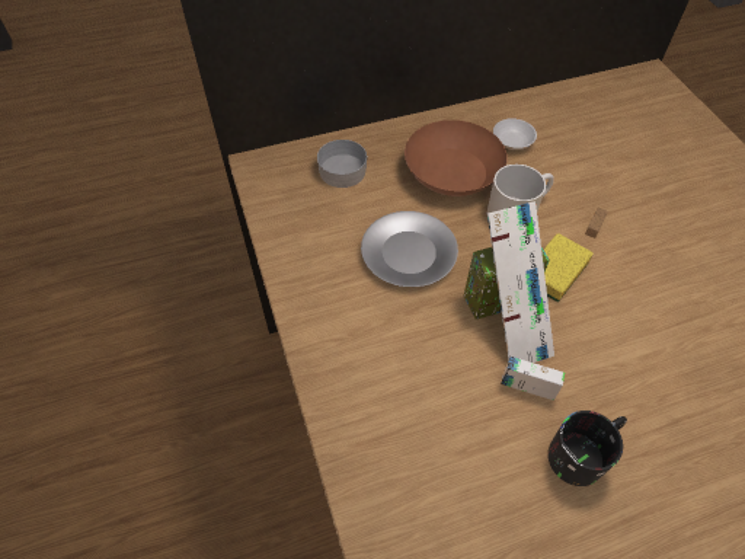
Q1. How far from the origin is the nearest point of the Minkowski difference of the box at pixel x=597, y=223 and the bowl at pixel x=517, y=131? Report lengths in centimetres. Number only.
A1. 18

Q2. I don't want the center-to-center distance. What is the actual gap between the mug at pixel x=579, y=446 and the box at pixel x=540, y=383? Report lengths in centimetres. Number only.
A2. 5

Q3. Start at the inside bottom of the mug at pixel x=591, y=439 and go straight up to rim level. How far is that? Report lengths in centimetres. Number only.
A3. 7

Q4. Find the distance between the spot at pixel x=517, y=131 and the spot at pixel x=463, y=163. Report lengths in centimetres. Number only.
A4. 15

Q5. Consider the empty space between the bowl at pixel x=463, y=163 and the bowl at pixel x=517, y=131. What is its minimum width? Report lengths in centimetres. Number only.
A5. 3

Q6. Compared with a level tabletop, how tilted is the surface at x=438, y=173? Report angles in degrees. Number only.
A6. 0

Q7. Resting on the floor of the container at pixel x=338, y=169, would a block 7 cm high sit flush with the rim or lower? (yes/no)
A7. no

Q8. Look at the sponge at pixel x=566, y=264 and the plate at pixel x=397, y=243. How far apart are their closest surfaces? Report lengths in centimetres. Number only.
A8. 11

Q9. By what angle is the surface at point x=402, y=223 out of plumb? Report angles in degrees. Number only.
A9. 69

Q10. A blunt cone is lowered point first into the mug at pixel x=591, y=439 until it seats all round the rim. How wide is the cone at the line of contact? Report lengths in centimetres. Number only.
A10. 7

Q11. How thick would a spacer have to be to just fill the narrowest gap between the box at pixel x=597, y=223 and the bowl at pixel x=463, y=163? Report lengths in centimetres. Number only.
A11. 17

